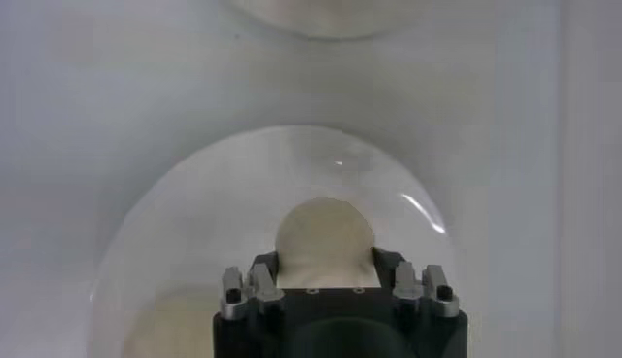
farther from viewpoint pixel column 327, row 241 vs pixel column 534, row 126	Pixel column 534, row 126.
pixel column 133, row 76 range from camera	10.2 in.
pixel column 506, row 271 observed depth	13.9 in.
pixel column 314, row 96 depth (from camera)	11.7 in.
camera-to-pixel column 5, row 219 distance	9.3 in.
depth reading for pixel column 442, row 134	13.1 in.
